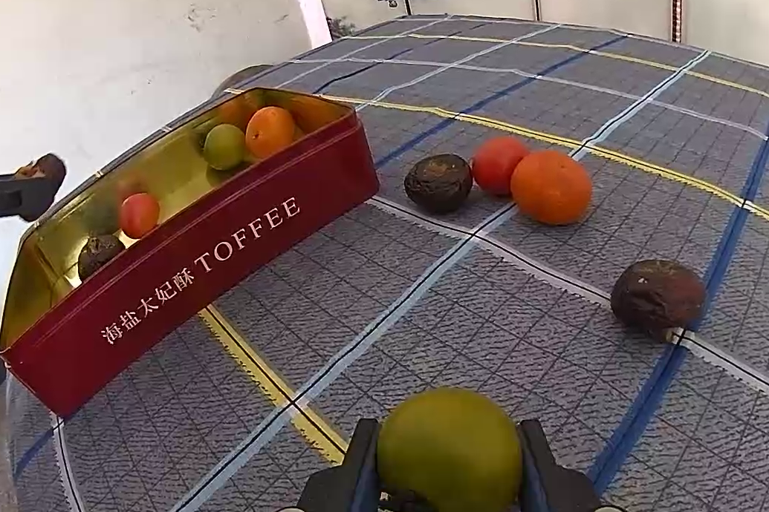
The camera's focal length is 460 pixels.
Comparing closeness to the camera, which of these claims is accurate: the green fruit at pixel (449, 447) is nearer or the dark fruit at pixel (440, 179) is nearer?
the green fruit is nearer

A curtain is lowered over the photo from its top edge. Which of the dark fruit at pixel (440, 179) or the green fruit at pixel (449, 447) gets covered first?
the dark fruit

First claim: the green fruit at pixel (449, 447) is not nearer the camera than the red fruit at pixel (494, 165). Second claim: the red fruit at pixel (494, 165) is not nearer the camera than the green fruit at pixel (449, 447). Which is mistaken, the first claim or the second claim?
the first claim

